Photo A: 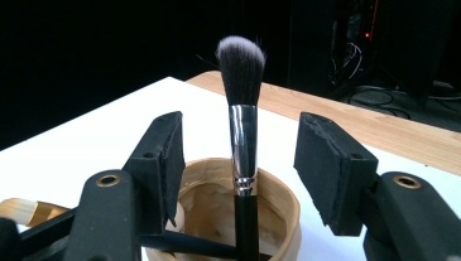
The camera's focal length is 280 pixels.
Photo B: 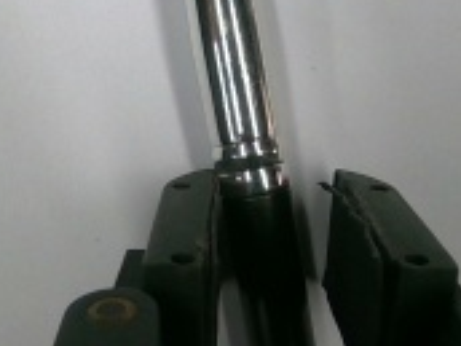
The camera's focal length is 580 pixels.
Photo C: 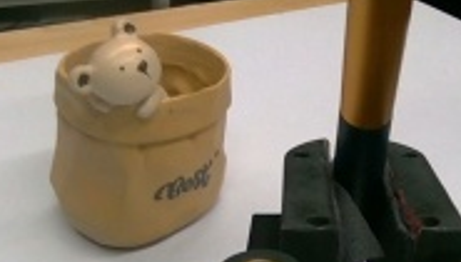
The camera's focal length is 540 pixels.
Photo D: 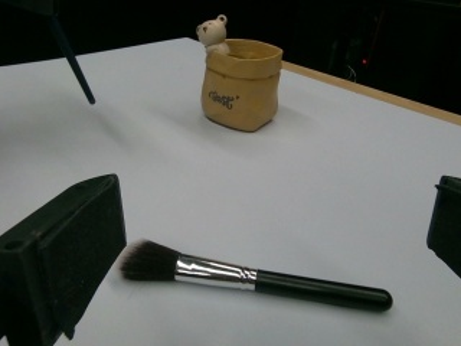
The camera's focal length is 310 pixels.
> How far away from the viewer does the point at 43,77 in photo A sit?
around 629mm
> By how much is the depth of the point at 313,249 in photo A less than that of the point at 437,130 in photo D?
156mm
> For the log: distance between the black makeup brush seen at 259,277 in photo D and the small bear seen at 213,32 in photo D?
around 231mm
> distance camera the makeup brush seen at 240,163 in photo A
around 119mm
